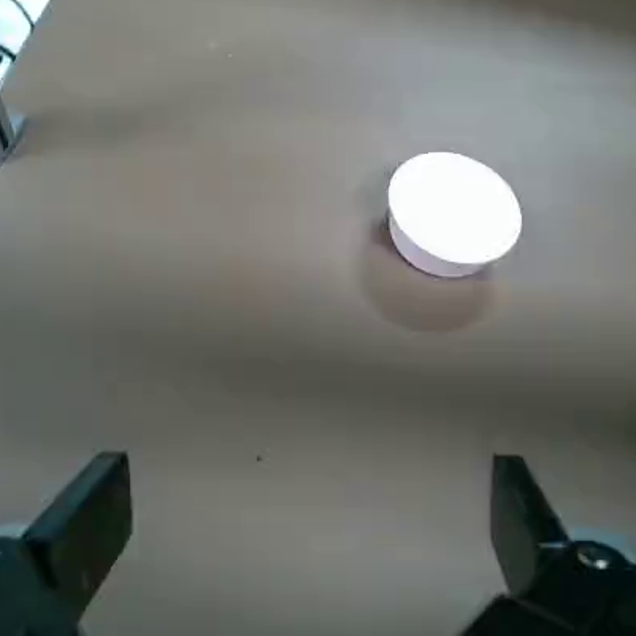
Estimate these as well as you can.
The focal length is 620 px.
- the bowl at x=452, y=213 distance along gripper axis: 39 centimeters
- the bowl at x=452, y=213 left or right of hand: right
